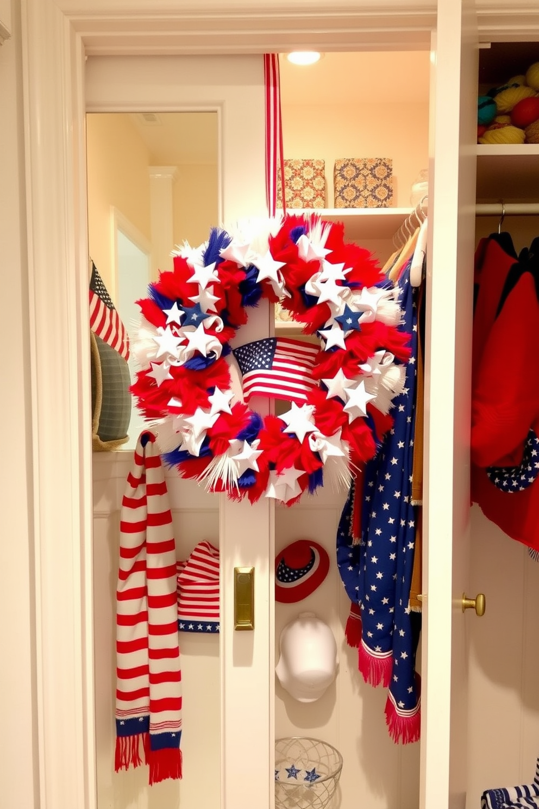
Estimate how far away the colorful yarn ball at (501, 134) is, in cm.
125.7
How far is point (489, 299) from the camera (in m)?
1.270
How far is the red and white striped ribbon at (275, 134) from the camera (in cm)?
114.0
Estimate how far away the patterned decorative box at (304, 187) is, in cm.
192.6
